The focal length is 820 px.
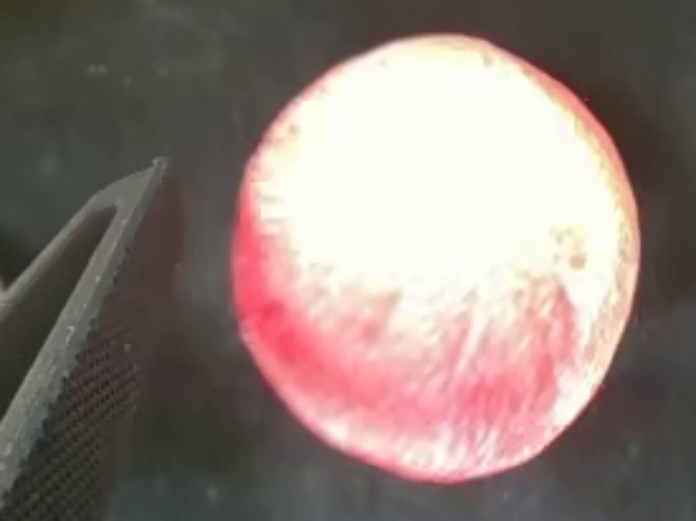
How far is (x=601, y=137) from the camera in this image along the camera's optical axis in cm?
12.0

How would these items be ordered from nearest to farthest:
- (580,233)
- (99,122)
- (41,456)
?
1. (41,456)
2. (580,233)
3. (99,122)

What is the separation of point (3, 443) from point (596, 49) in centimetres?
12.3

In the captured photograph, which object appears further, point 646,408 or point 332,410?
point 646,408

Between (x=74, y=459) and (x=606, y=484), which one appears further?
(x=606, y=484)

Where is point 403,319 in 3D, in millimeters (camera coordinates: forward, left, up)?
(117, -8, -8)

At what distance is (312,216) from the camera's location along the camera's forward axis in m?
0.121

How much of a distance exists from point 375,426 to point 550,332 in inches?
1.15

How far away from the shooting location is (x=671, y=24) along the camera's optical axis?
151mm

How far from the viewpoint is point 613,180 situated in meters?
0.117

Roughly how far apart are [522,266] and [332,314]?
0.028 meters

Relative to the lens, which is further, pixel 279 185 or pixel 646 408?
pixel 646 408

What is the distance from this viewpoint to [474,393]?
116 millimetres

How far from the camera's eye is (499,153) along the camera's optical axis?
0.378 feet

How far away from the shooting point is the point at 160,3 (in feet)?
0.536

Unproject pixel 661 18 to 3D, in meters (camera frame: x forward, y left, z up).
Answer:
(0.151, -0.060, 0.046)

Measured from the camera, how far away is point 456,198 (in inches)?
4.53

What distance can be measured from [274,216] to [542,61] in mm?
67

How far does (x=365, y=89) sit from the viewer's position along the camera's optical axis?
0.120 meters

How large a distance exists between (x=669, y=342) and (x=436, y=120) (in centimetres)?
8.4

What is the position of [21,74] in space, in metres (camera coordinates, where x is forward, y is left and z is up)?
(0.172, 0.066, 0.038)

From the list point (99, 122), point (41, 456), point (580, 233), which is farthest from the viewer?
point (99, 122)

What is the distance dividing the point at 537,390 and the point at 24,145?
0.394 ft
